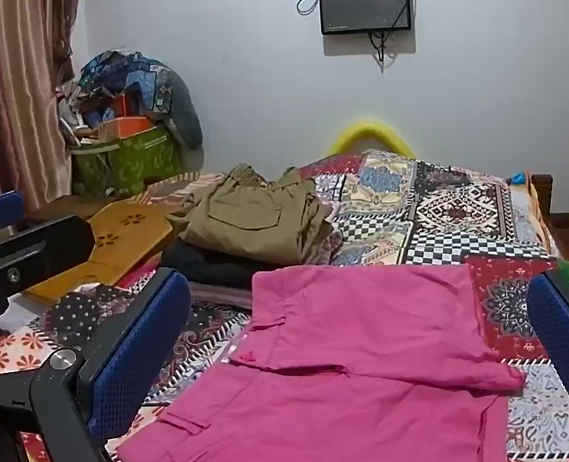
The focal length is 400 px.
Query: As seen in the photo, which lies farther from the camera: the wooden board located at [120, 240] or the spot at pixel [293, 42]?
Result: spot at pixel [293, 42]
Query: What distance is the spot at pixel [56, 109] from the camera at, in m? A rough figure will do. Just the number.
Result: 1.8
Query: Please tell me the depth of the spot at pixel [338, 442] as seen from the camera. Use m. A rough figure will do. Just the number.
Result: 0.3
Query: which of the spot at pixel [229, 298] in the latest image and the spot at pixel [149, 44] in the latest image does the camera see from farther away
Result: spot at pixel [149, 44] in the latest image
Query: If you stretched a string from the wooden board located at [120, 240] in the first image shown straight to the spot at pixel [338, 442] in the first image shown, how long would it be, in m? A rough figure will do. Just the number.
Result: 0.9
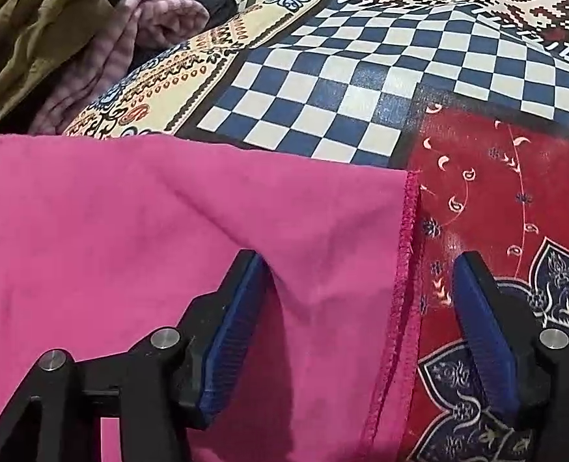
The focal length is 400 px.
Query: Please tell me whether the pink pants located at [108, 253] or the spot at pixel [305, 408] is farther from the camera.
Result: pink pants located at [108, 253]
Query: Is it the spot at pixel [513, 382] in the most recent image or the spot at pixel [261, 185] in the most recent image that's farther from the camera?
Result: spot at pixel [261, 185] in the most recent image
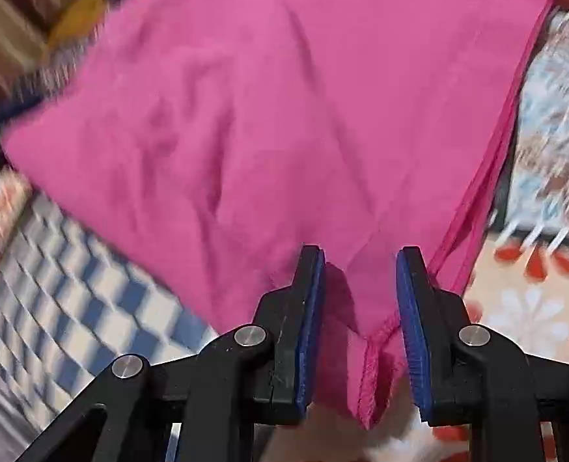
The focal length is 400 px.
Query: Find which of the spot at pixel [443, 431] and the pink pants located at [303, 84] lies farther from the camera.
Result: pink pants located at [303, 84]
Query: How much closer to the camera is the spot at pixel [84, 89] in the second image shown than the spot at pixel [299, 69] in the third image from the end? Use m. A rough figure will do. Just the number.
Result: 1.5
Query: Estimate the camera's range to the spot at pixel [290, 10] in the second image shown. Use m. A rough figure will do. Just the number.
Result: 0.2
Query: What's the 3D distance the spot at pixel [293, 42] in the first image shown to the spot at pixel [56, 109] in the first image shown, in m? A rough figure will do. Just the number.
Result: 1.3
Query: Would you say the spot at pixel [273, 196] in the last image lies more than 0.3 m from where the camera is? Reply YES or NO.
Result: NO
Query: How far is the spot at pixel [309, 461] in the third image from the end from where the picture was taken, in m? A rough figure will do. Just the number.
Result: 0.3
